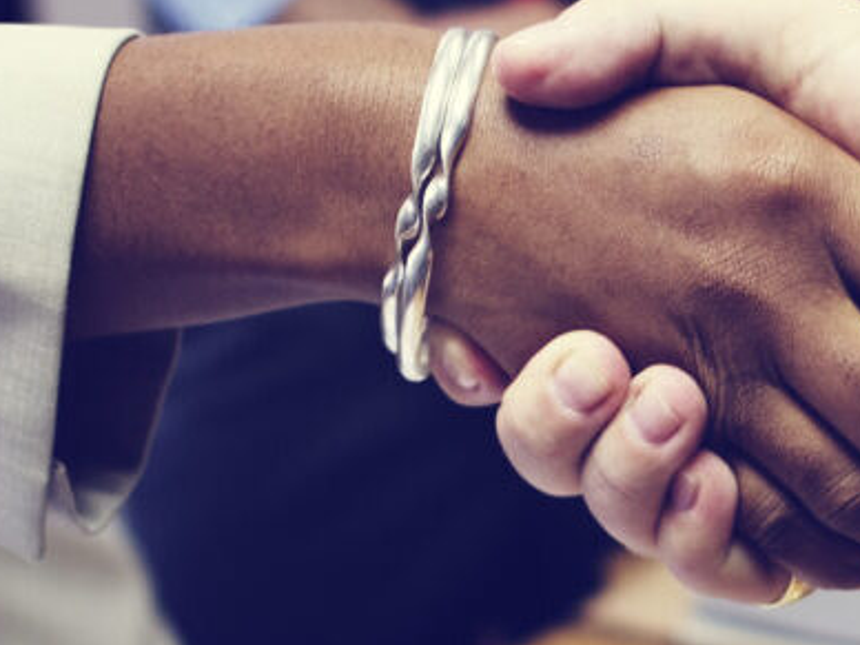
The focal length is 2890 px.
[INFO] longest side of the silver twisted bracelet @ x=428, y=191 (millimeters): 66
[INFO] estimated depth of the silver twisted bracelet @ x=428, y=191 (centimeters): 55
